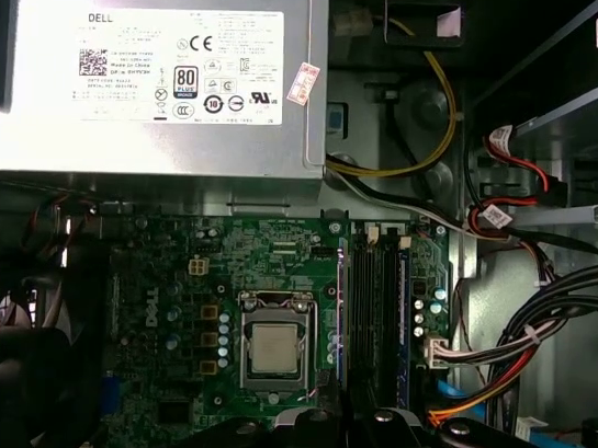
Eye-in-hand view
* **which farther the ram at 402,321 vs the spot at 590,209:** ram at 402,321
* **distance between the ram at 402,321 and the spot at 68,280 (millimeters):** 196
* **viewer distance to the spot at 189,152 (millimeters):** 158
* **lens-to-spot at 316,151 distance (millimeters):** 157
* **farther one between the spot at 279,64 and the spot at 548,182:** spot at 548,182
